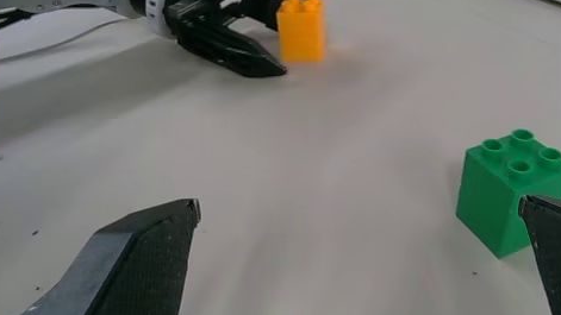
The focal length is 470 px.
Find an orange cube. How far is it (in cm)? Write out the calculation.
Position in the image: (300, 18)
Edges: (300, 0), (303, 60)
Size in the image = sqrt((303 - 300)**2 + (60 - 0)**2) = 60 px
Physical size ~ 4.5 cm
Depth = focal length * physical size / size in the image = 470 * 4.5 / 60 = 35.2 cm
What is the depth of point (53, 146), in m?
0.297
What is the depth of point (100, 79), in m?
0.373
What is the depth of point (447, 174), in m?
0.245
